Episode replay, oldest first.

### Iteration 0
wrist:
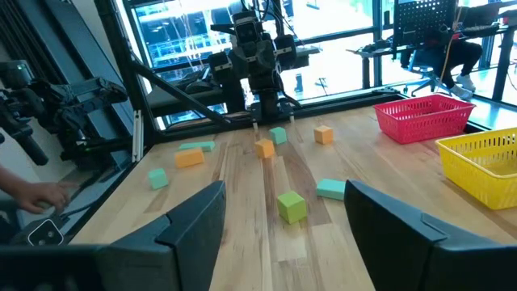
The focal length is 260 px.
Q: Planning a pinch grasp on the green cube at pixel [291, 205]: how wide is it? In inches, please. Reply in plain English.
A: Around 1.5 inches across.

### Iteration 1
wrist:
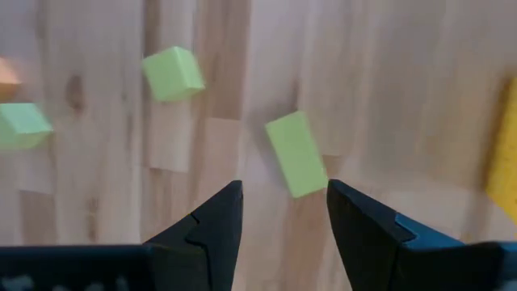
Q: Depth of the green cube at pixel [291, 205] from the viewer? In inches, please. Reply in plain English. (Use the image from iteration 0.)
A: About 14.0 inches.
